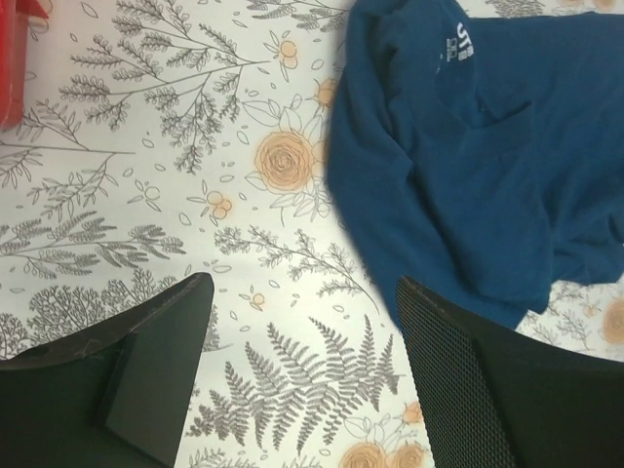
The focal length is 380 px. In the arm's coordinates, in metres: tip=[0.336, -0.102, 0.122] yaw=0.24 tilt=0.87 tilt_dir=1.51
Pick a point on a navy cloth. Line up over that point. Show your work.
Navy cloth: at (475, 166)
Where the gripper would land: (248, 256)
Error right in the picture ≈ 0.160 m
Error up in the picture ≈ 0.063 m
Picture right, in the arm's axes = (cos(yaw), sin(yaw)) = (cos(0.24), sin(0.24)) = (0.971, 0.238)
Picture up, in the arm's axes = (-sin(yaw), cos(yaw)) = (-0.238, 0.971)
Move = error right * picture right + error up * picture up = 0.160 * (0.971, 0.238) + 0.063 * (-0.238, 0.971) = (0.140, 0.099) m
New position = tip + move = (0.336, -0.102) + (0.140, 0.099) = (0.476, -0.003) m
Distance to move = sqrt(0.140^2 + 0.099^2) = 0.171 m
Lined up before moving (within 0.02 m)? 0.171 >= 0.02, so no
